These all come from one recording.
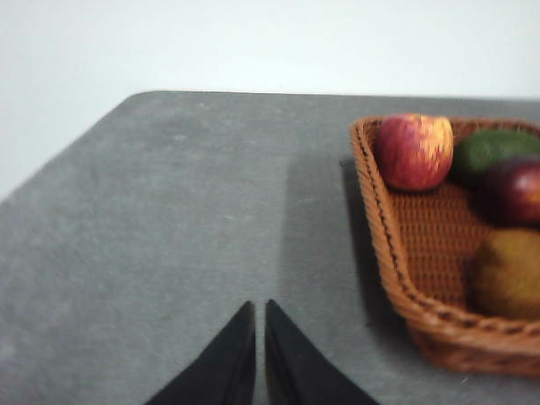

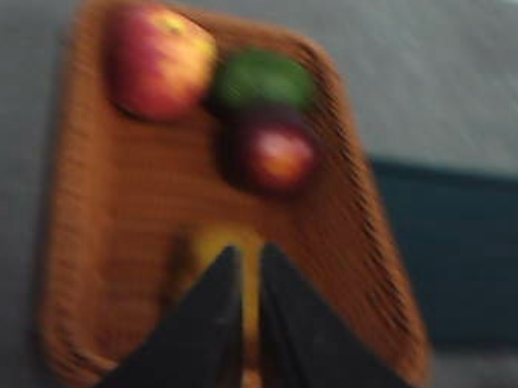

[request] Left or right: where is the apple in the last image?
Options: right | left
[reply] left
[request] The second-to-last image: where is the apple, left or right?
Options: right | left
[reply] right
